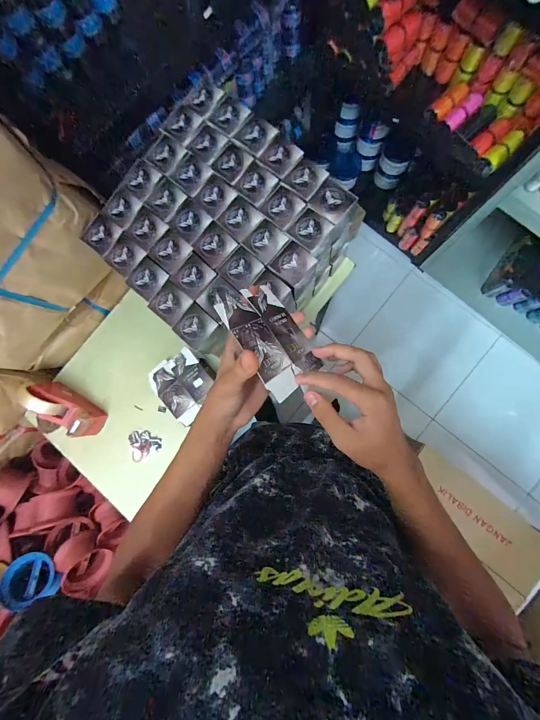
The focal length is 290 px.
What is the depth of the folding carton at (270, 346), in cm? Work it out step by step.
Edge pixels: (225, 291), (293, 392)
Actual span ≈ 14.0 cm
Apparent span = √((293 - 225)² + (392 - 291)²) = 122 px
Distance from the camera = focal length · actual span / apparent span = 290 · 14.0 / 122 = 33.3 cm
